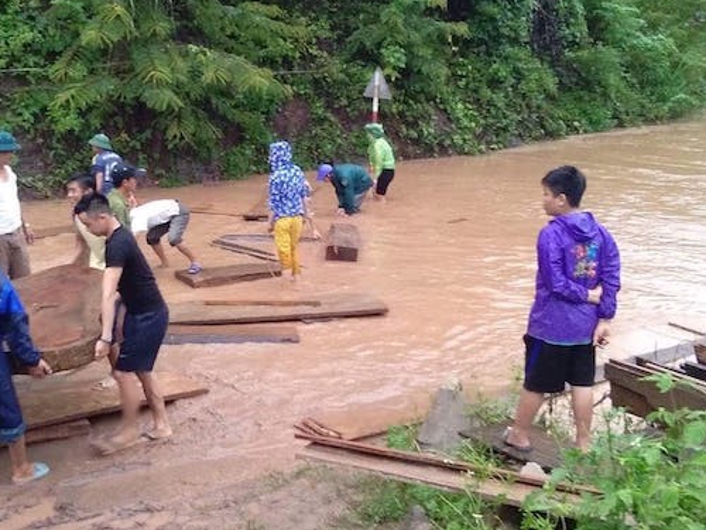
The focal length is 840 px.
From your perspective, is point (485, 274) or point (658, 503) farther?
point (485, 274)

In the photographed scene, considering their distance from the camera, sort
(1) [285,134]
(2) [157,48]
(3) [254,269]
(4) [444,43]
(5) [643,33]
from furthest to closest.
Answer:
1. (5) [643,33]
2. (4) [444,43]
3. (1) [285,134]
4. (2) [157,48]
5. (3) [254,269]

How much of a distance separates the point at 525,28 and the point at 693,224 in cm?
1083

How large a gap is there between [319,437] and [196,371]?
92.6 inches

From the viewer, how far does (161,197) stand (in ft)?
46.1

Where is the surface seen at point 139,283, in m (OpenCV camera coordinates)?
(-1.35, 0.12, 5.25)

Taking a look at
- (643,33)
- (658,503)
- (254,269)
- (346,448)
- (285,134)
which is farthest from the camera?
(643,33)

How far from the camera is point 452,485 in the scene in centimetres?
430

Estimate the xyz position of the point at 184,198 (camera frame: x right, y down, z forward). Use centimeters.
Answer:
(-282, -111, 1388)

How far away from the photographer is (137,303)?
5277 mm

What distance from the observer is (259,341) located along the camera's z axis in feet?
24.6

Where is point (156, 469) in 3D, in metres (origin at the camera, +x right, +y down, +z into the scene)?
(-1.25, 1.30, 5.26)

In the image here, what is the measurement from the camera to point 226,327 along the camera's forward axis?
7.70 meters

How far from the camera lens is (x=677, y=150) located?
20.2 metres

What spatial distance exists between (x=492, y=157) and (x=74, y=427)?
14.6 m

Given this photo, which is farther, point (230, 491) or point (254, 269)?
point (254, 269)

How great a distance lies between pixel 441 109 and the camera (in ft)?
63.5

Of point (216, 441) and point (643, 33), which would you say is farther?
point (643, 33)

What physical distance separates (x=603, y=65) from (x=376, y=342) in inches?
737

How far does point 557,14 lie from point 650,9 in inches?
249

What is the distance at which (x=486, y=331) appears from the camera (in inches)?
315

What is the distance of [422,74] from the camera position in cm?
1854

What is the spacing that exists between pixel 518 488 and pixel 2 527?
2.83 metres
